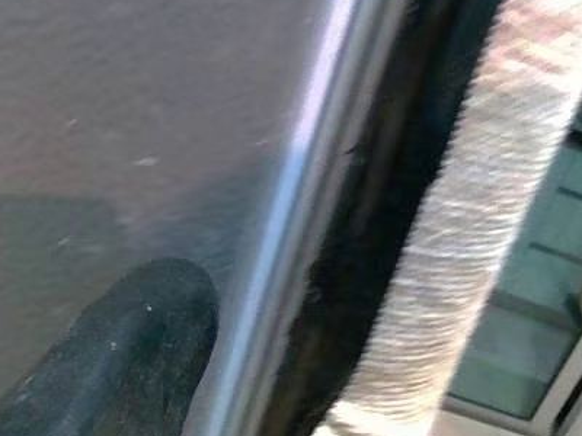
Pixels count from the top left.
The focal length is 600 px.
what is distance of pixel [431, 353] to the camera -> About 11.4cm.
From pixel [211, 144], how far is pixel [508, 54]? -> About 5.4cm.
what depth is pixel [374, 340] at -> About 11.6cm.
Give me the depth of pixel [211, 144]. -> About 11.0cm.
